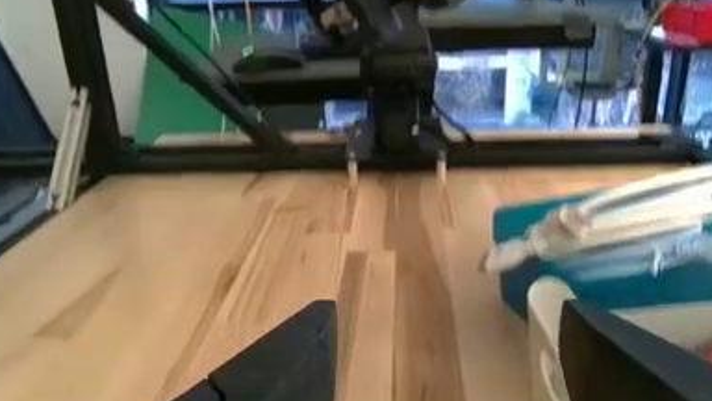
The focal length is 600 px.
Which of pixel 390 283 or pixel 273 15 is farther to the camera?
pixel 273 15

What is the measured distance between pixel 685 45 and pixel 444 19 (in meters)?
1.415

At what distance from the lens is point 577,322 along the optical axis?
0.309 ft

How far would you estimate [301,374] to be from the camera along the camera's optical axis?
0.079m

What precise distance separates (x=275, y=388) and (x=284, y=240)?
0.494 metres

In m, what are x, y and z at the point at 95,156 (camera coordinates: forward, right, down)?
(0.747, -0.310, -0.052)

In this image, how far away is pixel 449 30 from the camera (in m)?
1.037

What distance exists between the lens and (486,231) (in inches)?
21.92

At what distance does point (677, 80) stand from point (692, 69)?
235 millimetres

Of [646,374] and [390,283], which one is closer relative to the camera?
[646,374]

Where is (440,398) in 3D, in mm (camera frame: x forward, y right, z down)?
(346, 50, 116)

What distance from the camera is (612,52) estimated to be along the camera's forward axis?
8.357 ft

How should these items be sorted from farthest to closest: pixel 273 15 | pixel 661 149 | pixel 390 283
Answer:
pixel 273 15 → pixel 661 149 → pixel 390 283

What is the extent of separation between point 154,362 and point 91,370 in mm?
39

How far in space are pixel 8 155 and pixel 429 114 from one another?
544 mm

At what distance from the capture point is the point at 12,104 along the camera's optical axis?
2.972 metres

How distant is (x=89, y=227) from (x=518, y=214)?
0.422 m

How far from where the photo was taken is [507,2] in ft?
4.004

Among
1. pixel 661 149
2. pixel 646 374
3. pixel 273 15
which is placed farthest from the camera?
pixel 273 15

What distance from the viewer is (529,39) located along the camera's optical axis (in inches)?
40.56

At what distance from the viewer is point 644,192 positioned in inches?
13.51

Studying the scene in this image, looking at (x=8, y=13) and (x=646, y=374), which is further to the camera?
(x=8, y=13)

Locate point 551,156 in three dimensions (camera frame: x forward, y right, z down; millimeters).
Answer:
(721, 240, -53)
